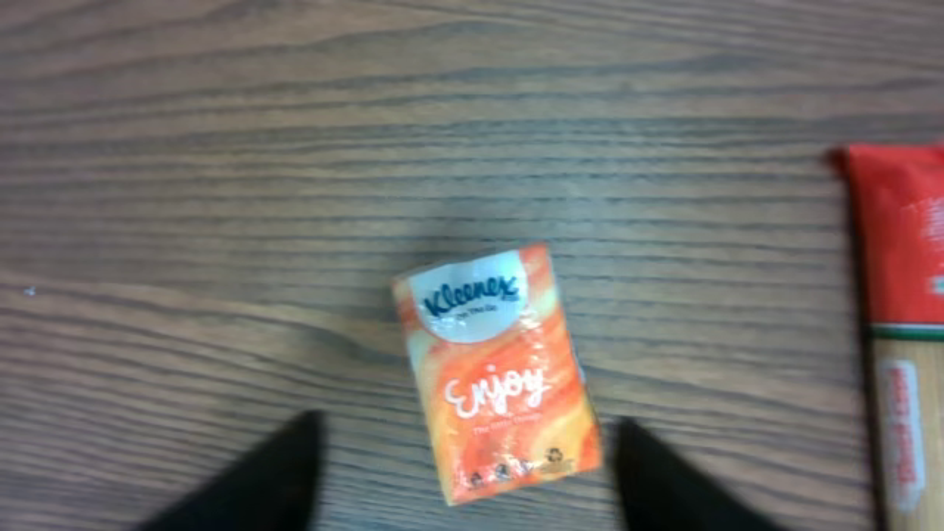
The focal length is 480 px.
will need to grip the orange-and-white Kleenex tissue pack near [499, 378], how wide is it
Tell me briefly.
Best guess: 4.9 centimeters.
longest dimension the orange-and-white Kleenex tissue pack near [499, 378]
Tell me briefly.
Roughly 6.9 centimeters at its longest.
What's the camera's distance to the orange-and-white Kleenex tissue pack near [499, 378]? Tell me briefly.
14.4 centimeters from the camera.
